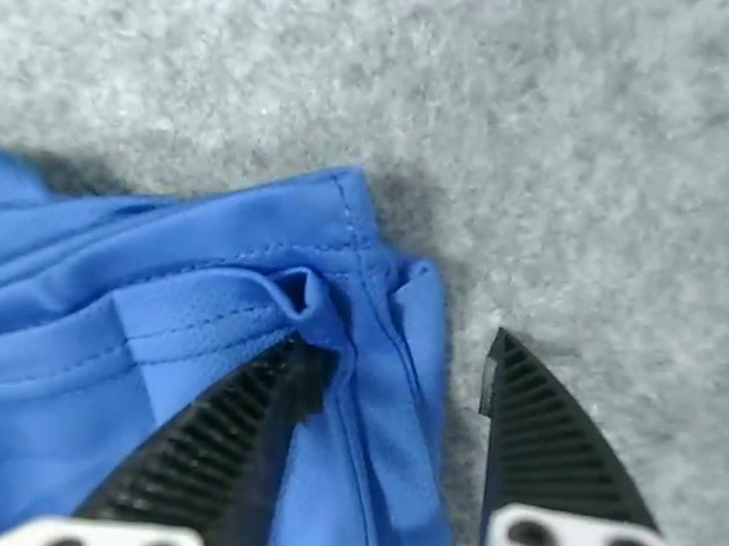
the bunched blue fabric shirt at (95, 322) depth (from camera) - 11.7 cm
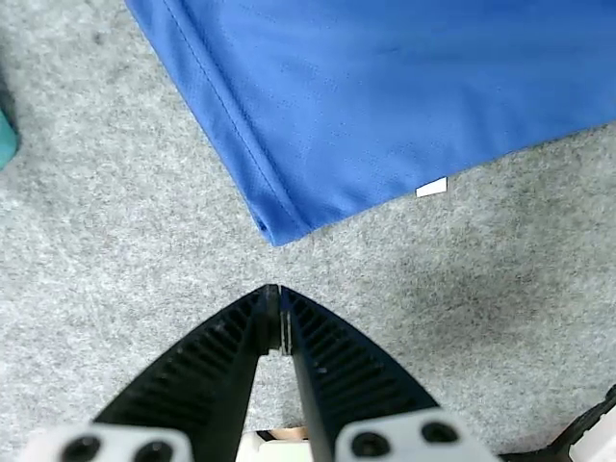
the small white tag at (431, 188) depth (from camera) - 20.3 cm
